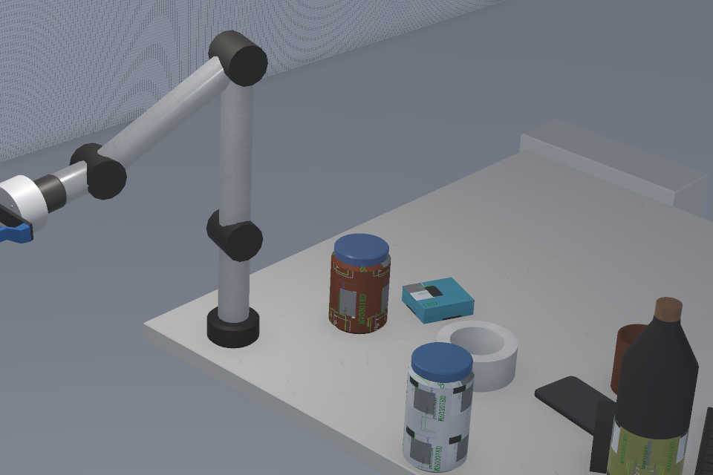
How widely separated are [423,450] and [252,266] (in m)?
2.368

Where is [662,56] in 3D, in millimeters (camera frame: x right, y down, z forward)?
(1086, -644, 5997)

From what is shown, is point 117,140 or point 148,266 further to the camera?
point 148,266

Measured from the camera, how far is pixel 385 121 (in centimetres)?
536.2

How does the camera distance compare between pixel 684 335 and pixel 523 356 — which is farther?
pixel 523 356

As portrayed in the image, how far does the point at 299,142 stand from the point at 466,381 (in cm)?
314.1

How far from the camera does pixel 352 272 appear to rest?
7.851 ft

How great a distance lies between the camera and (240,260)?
91.81 inches

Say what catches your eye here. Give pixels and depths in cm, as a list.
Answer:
- box (437, 300): 249.0 cm

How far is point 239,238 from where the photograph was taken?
2.316 m

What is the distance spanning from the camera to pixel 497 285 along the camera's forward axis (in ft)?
8.511

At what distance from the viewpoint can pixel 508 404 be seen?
2.294 meters

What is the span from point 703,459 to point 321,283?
2.219 ft

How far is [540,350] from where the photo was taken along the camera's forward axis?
2.426m

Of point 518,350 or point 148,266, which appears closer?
point 518,350

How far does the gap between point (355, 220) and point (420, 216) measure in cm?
194.1

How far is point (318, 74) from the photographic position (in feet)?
18.668

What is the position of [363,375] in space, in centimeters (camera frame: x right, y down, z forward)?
(1.0, 19.2, 234.3)
